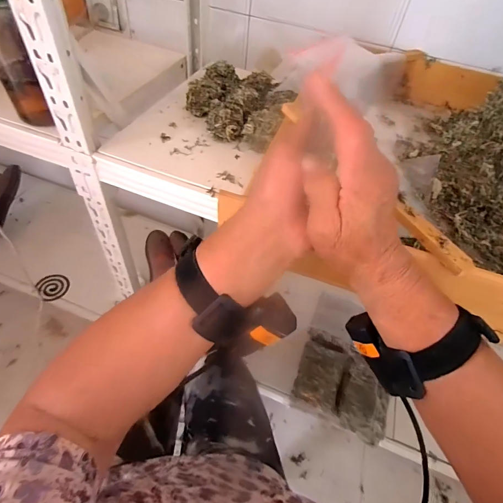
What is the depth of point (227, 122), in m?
0.49
